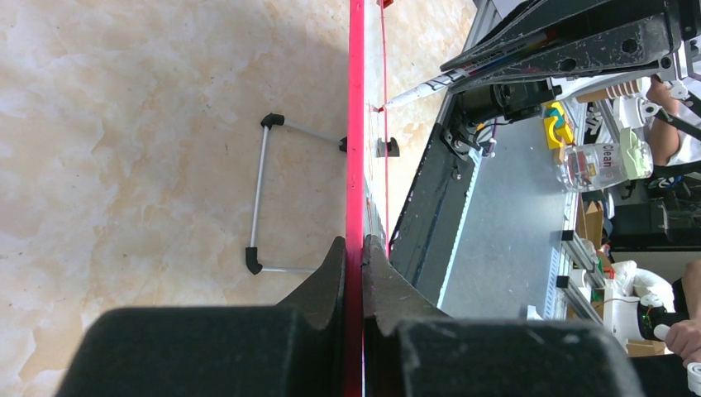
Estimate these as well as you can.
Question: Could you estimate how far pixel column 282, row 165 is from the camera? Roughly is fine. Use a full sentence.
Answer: Looking through the camera, pixel column 282, row 165 is about 36cm away.

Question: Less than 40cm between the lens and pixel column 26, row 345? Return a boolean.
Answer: true

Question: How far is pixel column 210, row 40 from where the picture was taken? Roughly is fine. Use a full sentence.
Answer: In this image, the depth of pixel column 210, row 40 is roughly 33cm.

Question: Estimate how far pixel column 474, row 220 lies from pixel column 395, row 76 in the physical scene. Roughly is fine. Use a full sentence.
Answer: The Euclidean distance from pixel column 395, row 76 to pixel column 474, row 220 measures 27cm.

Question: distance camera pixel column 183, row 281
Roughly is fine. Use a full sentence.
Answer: Pixel column 183, row 281 appears at a camera distance of 29cm.

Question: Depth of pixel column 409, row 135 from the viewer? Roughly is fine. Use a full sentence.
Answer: Seen from the camera, pixel column 409, row 135 lies at a depth of 52cm.

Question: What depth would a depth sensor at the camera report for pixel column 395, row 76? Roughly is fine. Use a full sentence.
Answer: The distance from the camera to pixel column 395, row 76 is 51cm.

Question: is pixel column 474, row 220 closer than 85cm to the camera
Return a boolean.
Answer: true

